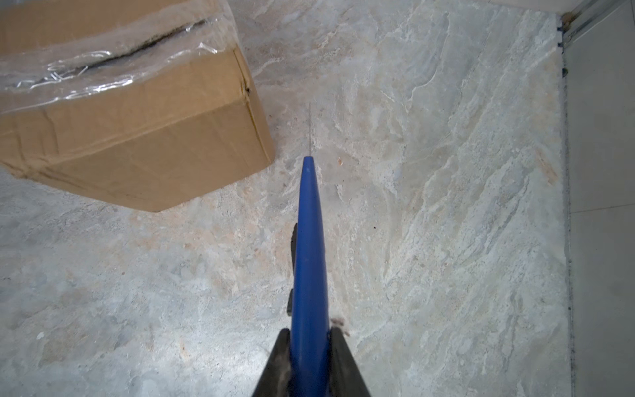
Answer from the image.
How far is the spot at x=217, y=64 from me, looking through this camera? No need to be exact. 169 millimetres
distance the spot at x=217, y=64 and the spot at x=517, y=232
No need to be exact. 426 millimetres
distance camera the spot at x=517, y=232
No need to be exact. 323 millimetres
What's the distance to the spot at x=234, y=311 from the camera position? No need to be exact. 294 millimetres
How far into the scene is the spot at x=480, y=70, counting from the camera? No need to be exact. 360 millimetres
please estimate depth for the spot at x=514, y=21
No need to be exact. 376 millimetres
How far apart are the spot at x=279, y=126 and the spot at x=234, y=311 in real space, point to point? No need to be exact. 250 millimetres
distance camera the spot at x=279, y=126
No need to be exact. 334 millimetres
